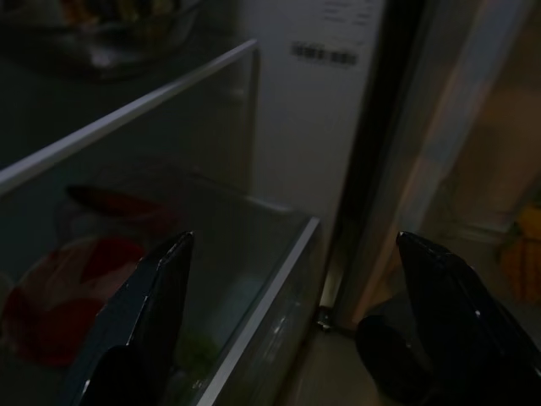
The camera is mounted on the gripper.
Operator: Tell me the distance from the viewpoint to the surface at <473, 316>. In centimetres, please. Reply in plain English.
Robot: The depth is 7 cm.
Operator: Find the distance between the surface at <73, 216> and the camera. In centimetres, please. Reply in plain English.
Robot: The camera is 34 cm from the surface at <73, 216>.
Operator: how far between the surface at <473, 316> and the surface at <98, 292>
In centimetres, please. Reply in plain English.
Robot: Straight line: 35 cm.
Operator: In terms of distance from the camera, does the surface at <313, 137> exceed the surface at <98, 292>?
Robot: Yes
Operator: checking depth order, the surface at <297, 184> or the surface at <482, 81> nearer the camera? Reply in plain English.
Robot: That would be the surface at <482, 81>.
Operator: What is the depth value of the surface at <232, 198> (centimetres)? Reply in plain English.
Robot: 51 cm from the camera.
